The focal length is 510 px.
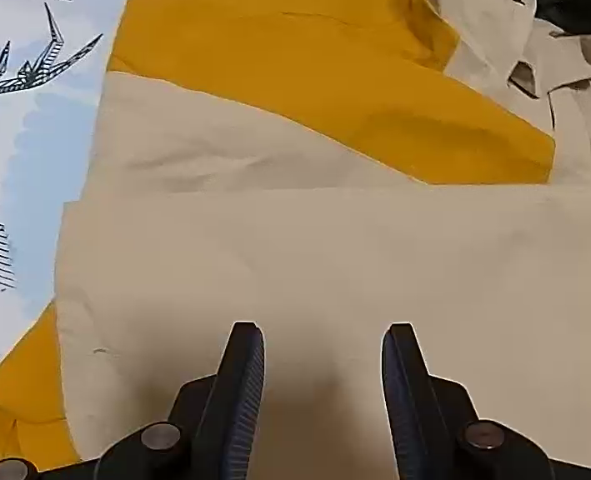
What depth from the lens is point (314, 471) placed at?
20.0 centimetres

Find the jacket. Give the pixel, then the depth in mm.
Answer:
[351, 257], 237 mm

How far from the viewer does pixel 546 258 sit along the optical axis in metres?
0.26

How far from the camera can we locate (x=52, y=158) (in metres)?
0.25

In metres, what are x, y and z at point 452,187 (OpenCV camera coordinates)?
(0.081, -0.026, 0.256)

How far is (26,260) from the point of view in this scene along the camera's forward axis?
234 millimetres

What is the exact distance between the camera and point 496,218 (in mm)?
260

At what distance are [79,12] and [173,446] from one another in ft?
0.98

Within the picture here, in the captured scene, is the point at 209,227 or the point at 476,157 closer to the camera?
the point at 209,227

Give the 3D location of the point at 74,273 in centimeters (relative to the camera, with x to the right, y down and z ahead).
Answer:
(-9.6, 1.6, 20.8)

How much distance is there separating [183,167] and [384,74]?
11.8 cm

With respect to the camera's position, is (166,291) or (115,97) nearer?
(166,291)

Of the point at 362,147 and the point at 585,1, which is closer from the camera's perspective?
the point at 362,147

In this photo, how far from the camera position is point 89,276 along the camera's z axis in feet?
0.68

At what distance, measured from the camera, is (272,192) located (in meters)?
0.24

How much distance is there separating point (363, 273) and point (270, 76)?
118mm

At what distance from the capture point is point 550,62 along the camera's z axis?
0.31 metres

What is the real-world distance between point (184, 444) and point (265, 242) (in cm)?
15.4
